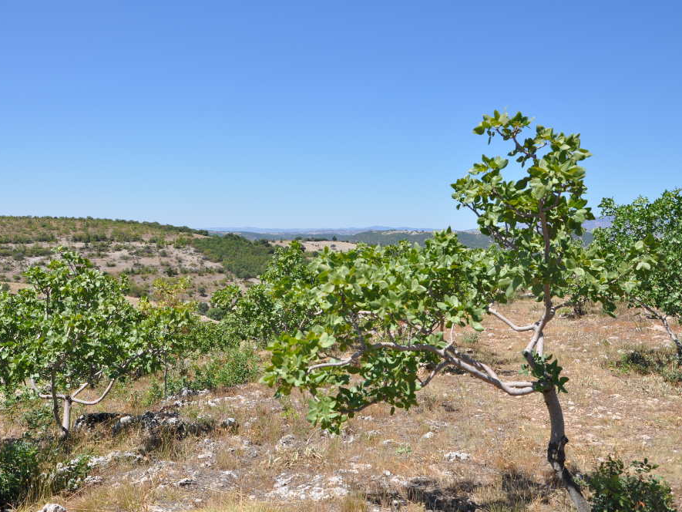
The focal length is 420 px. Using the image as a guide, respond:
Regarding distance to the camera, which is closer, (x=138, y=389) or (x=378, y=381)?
(x=378, y=381)

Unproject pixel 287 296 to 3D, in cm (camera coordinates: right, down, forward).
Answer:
(-48, 36, 374)

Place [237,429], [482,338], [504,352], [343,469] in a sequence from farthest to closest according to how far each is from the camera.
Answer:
[482,338]
[504,352]
[237,429]
[343,469]

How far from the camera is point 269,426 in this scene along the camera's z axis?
24.7 feet

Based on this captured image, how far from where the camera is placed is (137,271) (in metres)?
47.1

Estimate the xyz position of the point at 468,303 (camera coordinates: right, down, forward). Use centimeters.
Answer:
(103, 38, 346)

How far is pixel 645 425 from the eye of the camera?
762 centimetres

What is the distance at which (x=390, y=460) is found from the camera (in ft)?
20.3

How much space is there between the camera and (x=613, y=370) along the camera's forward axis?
35.9 feet

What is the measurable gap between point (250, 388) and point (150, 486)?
531 centimetres

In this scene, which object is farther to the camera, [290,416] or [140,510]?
[290,416]

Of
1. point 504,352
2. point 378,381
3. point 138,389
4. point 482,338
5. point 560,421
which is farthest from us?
point 482,338

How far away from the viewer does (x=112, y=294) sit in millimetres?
7600

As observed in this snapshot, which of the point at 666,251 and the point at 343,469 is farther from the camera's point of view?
the point at 666,251

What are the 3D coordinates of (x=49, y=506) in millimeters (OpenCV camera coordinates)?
(-3145, 2707, 4439)

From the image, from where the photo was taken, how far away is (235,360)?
476 inches

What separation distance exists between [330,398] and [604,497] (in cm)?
315

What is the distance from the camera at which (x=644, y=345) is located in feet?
40.8

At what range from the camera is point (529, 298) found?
25.4 m

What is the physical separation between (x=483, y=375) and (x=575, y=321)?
15.2m

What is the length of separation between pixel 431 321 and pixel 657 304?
8.64 m

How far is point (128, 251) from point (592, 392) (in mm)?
55316

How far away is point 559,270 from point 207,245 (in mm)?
63881
